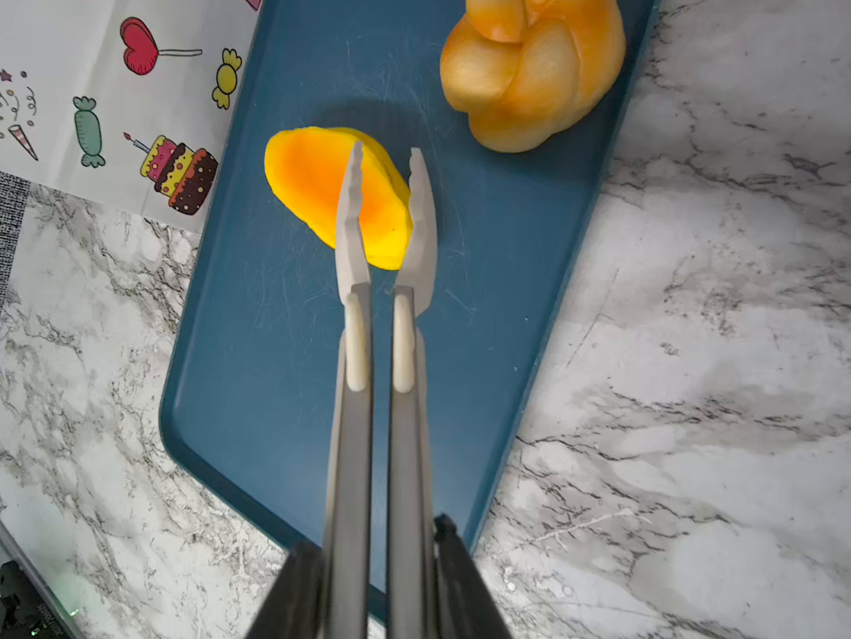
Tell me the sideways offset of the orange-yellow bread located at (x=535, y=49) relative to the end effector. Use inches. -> 3.0 in to the right
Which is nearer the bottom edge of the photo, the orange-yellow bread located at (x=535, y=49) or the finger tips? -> The finger tips
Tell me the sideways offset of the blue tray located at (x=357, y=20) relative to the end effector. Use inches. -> 0.6 in to the left
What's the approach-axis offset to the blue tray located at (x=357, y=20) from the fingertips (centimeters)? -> Roughly 29.2 cm
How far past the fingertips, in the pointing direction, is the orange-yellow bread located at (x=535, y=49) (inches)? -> Roughly 6.9 in
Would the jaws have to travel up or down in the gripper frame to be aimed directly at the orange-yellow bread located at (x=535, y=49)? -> Up
